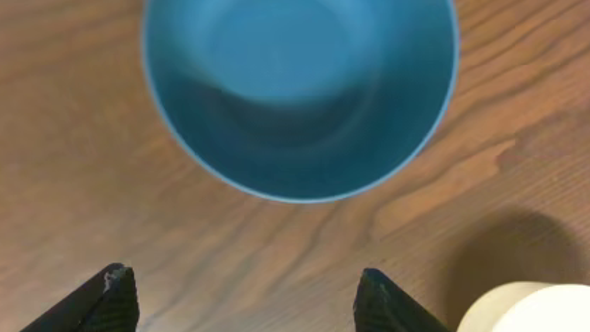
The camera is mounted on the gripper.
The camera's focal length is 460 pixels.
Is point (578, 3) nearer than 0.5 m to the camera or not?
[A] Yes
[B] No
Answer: A
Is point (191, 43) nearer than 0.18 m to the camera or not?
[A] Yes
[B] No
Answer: B
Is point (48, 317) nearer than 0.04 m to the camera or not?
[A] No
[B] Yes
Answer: A
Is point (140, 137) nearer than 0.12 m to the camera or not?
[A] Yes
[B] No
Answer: B
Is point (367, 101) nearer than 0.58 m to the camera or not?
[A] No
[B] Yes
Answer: B
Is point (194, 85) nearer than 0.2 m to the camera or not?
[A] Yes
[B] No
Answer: B
